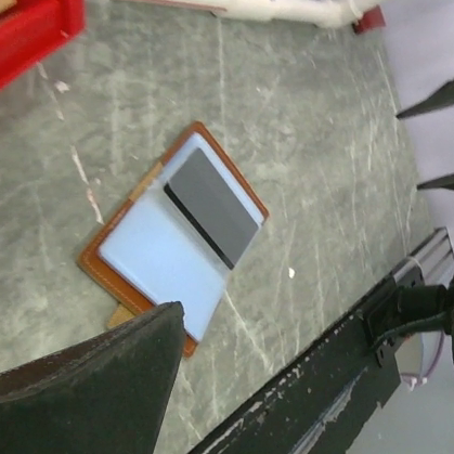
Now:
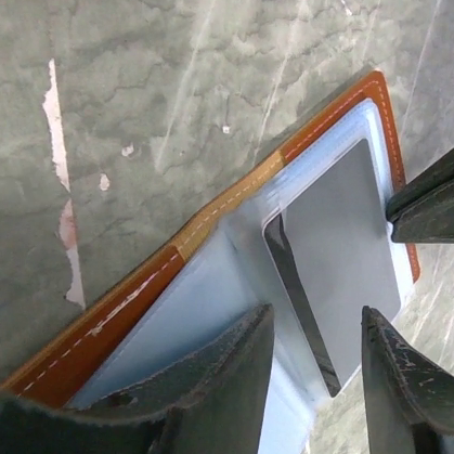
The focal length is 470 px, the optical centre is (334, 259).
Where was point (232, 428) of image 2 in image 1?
on the gripper
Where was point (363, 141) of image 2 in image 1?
[199, 150]
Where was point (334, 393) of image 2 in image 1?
[230, 268]
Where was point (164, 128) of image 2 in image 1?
[112, 160]
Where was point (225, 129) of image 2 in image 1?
[135, 157]
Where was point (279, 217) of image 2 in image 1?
[168, 185]
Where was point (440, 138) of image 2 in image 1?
[253, 144]
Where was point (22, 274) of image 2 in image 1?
[81, 213]
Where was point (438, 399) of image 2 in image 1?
on the gripper
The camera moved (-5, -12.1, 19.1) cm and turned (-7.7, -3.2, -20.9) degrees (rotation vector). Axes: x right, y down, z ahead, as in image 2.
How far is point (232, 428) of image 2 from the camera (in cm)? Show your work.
Same point in image 1: it moves with the camera, so can't triangulate
Depth by eye ≈ 9.0 cm
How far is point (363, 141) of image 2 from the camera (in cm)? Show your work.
Same point in image 1: (199, 150)
Lens distortion: small
Without the rotation = (199, 150) rotated by (7.7, 3.2, 20.9) degrees = (282, 45)
Disparity in y = 45 - 141 = -96 px
Pixels from centre = 45 - 259 = -214 px
Depth = (focal length × move down - pixels from centre × move ahead) / disparity = (470 × (-12.1) - (-214) × 19.1) / (-96) = (-5687 - (-4087.4)) / (-96) = -1599.6 / (-96) = 16.7 cm
